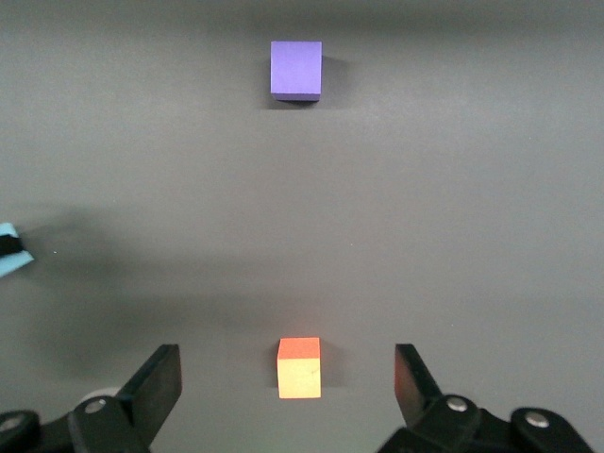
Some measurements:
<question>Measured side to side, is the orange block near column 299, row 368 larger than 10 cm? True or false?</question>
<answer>false</answer>
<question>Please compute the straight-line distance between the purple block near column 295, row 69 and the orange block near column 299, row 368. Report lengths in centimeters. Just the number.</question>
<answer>39</answer>
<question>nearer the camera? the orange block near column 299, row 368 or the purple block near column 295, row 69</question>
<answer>purple block</answer>
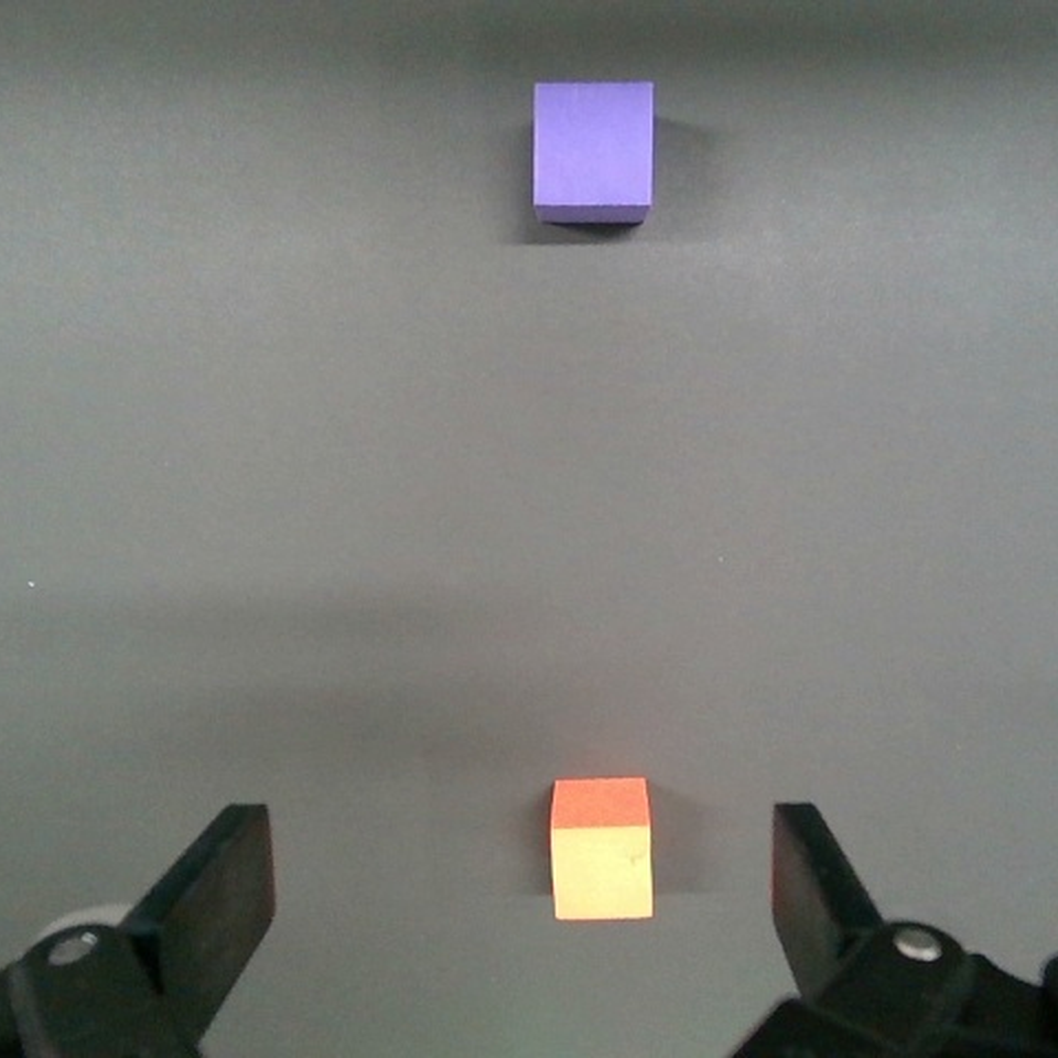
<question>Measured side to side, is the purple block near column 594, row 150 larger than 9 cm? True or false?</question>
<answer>false</answer>
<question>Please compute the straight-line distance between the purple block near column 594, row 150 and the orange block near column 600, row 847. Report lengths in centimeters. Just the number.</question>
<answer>39</answer>
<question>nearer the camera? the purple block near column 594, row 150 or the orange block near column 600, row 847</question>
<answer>purple block</answer>
